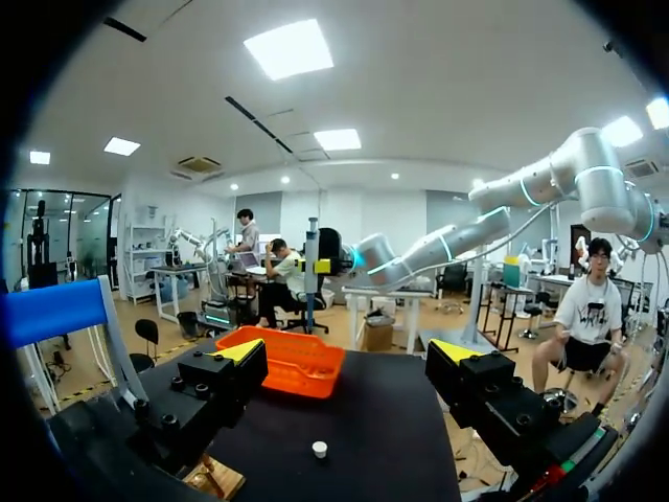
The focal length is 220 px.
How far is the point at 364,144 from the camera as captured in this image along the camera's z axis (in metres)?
3.056

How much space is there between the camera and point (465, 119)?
1.943 metres

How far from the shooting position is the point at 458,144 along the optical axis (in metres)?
2.636

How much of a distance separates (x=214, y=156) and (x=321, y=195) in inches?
116.53

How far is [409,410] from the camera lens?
361 mm

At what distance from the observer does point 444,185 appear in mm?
4483

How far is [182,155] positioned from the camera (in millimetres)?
2683

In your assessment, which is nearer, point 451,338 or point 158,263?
point 451,338

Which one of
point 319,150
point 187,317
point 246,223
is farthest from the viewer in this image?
point 319,150

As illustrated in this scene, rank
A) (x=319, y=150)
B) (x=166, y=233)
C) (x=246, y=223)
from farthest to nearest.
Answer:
(x=166, y=233)
(x=319, y=150)
(x=246, y=223)

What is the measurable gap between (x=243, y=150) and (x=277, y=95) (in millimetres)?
1571

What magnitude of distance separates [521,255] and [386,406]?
13.447 ft

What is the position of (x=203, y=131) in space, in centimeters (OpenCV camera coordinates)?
(-189.2, -173.8, 213.7)

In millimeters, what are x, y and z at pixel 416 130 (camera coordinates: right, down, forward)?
(942, -1722, 2444)

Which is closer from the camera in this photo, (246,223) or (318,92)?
(318,92)

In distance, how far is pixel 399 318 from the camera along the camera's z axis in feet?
10.697

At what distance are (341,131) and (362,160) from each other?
3.386ft

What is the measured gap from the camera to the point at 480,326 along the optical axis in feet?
8.996

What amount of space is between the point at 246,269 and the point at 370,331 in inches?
62.38

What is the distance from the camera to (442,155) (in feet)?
10.220

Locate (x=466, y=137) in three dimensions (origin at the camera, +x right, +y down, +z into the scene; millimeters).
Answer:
(1669, -1696, 2362)

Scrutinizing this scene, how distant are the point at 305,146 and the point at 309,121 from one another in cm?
77.4

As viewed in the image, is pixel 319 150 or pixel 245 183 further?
pixel 245 183
